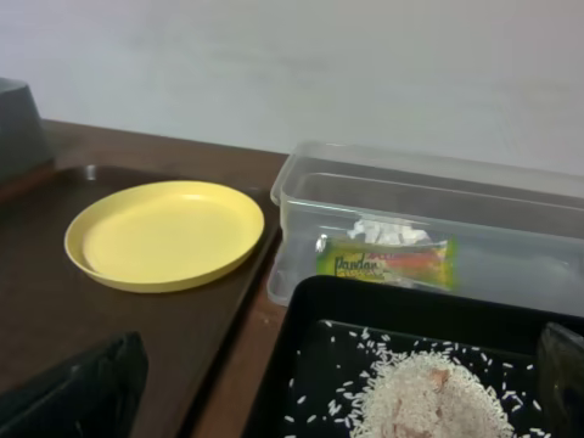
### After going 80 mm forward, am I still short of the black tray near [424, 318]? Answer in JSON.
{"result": true}

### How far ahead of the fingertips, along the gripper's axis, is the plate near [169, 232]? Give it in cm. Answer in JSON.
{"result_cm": 28.9}

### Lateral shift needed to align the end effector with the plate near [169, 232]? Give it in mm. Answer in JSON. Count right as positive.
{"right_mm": -169}

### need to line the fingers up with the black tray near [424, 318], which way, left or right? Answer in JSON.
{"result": "right"}

